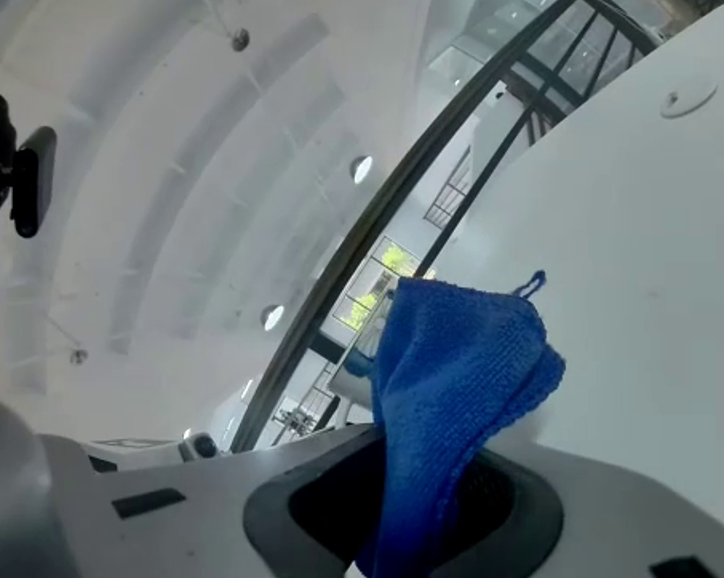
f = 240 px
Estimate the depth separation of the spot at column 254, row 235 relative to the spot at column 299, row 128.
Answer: 2.5 ft
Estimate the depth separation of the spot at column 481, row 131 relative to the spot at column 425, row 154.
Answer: 4.7 ft
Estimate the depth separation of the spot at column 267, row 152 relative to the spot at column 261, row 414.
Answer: 10.2 ft
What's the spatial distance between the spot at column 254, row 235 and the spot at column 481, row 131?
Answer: 14.4 ft
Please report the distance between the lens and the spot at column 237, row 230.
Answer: 14.4 ft
